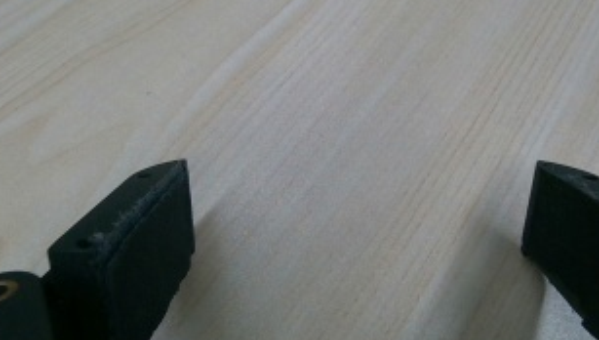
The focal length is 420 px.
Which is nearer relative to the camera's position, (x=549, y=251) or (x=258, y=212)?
(x=549, y=251)

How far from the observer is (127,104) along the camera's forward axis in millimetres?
124

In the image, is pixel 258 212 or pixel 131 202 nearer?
pixel 131 202

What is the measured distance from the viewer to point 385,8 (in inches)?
5.43

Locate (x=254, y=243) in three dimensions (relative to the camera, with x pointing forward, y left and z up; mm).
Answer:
(105, 11, -18)

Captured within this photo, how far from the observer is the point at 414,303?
9.7 centimetres

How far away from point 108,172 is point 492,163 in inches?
4.06

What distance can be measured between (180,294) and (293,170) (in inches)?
1.60

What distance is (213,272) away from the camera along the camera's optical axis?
10.2 cm

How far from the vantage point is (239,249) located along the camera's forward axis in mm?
104

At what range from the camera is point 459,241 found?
10.3cm

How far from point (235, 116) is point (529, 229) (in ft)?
0.266

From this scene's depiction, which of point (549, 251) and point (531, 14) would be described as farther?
point (531, 14)

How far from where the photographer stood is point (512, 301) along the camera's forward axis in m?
0.096

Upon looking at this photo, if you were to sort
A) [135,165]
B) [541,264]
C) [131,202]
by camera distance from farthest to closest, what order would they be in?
[135,165]
[541,264]
[131,202]

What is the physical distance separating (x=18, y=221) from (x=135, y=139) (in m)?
0.034

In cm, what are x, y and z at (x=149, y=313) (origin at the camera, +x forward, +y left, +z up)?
(7.4, 2.5, -2.4)

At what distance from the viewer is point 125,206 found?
0.072 metres

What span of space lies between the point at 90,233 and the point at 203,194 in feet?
0.154

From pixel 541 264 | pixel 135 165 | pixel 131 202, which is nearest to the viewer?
pixel 131 202

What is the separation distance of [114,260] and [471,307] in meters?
0.076

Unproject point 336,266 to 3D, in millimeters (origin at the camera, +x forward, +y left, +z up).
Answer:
(101, -9, -23)

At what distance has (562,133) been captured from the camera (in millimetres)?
115
